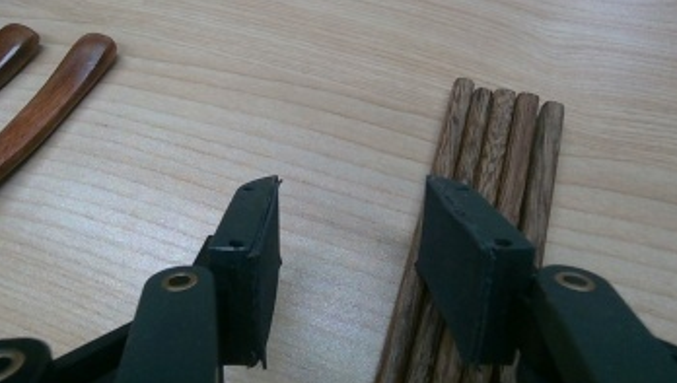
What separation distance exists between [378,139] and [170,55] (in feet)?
0.28

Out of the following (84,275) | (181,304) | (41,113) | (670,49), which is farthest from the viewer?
(670,49)

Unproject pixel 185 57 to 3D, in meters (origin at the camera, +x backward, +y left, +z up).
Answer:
(-0.157, 0.058, 0.051)

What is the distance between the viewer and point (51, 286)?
11.3 cm

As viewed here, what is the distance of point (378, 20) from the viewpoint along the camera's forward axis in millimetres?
169

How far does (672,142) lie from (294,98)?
0.13 metres

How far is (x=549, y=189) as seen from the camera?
124mm

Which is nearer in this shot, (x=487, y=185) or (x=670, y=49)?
(x=487, y=185)

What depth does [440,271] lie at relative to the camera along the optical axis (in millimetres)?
85

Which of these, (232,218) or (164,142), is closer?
(232,218)

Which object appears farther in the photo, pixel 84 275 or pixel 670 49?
pixel 670 49

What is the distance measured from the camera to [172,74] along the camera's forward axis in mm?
152

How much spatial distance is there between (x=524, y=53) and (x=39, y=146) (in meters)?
0.18

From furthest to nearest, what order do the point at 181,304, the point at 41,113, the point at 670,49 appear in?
1. the point at 670,49
2. the point at 41,113
3. the point at 181,304

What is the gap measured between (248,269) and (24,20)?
172 mm

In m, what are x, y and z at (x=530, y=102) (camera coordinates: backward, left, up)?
(-0.140, -0.062, 0.029)

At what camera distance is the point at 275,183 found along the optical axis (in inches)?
3.69

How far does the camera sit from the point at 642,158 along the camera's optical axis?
0.14 meters

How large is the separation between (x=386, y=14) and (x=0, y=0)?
165 millimetres

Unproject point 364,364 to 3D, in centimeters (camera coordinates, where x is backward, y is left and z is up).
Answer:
(-10.6, -0.6, -4.3)

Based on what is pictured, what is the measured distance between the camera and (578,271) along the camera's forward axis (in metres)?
0.07

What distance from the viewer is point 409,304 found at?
11.0 centimetres

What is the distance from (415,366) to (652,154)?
10.6 centimetres
